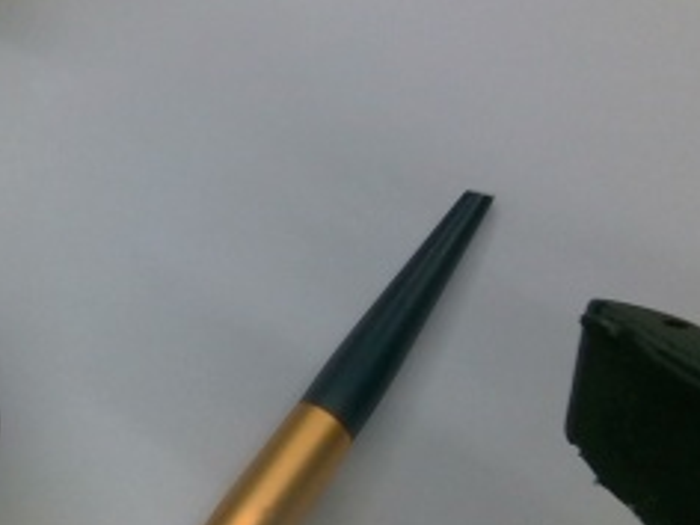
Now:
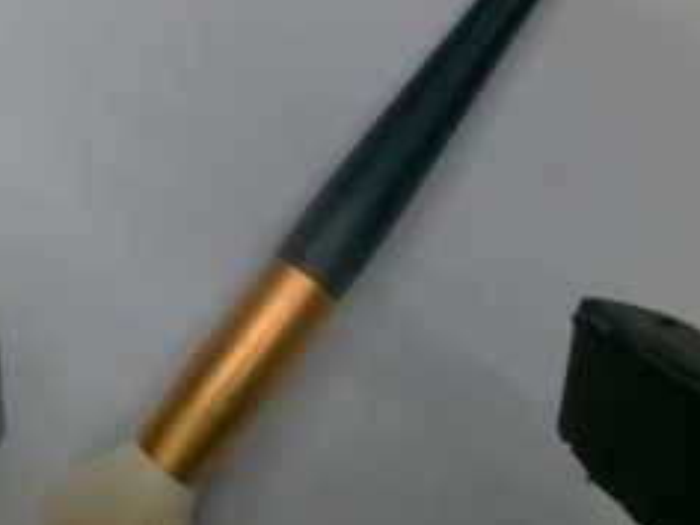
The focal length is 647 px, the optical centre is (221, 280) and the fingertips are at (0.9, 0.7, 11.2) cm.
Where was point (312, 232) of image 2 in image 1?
[329, 383]
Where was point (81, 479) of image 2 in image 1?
out of view
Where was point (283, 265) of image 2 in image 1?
[307, 407]
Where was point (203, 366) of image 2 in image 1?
[242, 491]
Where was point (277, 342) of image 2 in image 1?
[304, 467]
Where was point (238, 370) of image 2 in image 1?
[274, 489]
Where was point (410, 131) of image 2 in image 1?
[396, 312]
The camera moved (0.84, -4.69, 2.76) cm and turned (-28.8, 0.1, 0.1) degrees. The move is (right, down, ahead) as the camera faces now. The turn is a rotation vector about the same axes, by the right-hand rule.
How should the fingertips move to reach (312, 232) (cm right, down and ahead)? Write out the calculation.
Match in image 1: (329, 383)
Lens distortion: small
Without the rotation = (329, 383) rotated by (28.8, -0.1, -0.1) degrees = (333, 47)
Parallax in y = 47 - 232 = -185 px
Pixels from centre = 47 - 280 = -233 px
Depth = (focal length · move down - pixels from centre · move ahead) / parallax = (647 · (-4.69) - (-233) · 2.76) / (-185) = (-3034.43 - (-643.08)) / (-185) = -2391.35 / (-185) = 12.9 cm
Right of the camera = (x - centre x) · depth / focal length = (312 - 221) · 12.9 / 647 = 1.8 cm
Down from the camera = (y - centre y) · depth / focal length = (232 - 280) · 12.9 / 647 = -1.0 cm
From the fingertips = (right, down, depth) - fingertips = (1.8, -1.0, 12.9) - (0.9, 0.7, 11.2) = (0.9, -1.7, 1.7) cm
Between the fingers? no
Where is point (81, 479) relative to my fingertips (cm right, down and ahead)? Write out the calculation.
Match in image 1: out of view, so can't triangulate
Estimated depth ≈ 12.5 cm
Right of the camera = (x - centre x) · depth / focal length = (81 - 221) · 12.5 / 647 = -2.7 cm
Down from the camera = (y - centre y) · depth / focal length = (479 - 280) · 12.5 / 647 = 3.8 cm
From the fingertips = (right, down, depth) - fingertips = (-2.7, 3.8, 12.5) - (0.9, 0.7, 11.2) = (-3.6, 3.1, 1.3) cm
Between the fingers? no
